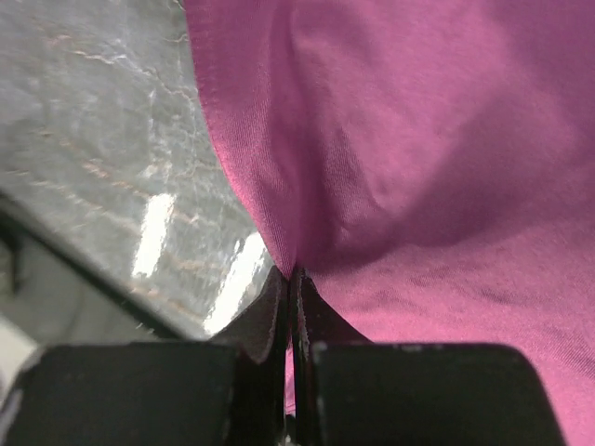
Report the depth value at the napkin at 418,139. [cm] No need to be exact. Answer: 12 centimetres
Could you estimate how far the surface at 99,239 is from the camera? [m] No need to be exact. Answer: 0.21 metres
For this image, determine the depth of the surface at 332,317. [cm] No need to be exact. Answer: 9 centimetres
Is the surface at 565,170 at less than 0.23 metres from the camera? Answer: yep
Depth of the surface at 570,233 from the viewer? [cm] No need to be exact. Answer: 11 centimetres
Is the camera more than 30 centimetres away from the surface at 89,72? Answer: nope
